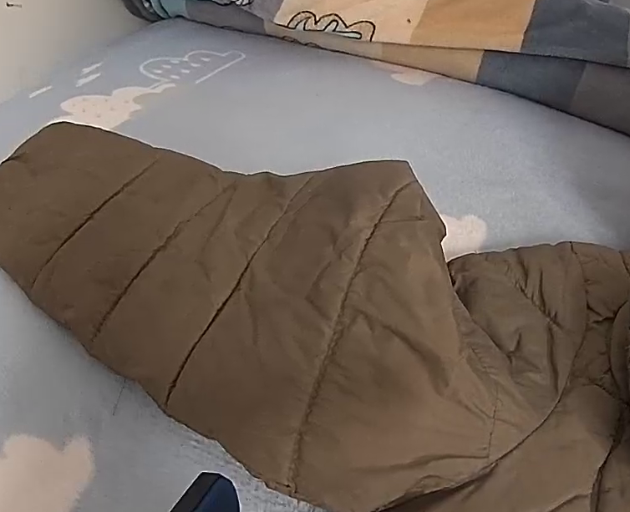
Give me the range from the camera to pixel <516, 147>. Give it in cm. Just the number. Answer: 45.3
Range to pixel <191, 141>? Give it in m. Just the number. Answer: 0.452
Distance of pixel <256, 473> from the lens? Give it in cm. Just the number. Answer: 18.9
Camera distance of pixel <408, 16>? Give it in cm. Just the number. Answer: 53.3
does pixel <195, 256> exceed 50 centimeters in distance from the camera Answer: No
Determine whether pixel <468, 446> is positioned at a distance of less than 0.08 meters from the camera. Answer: No
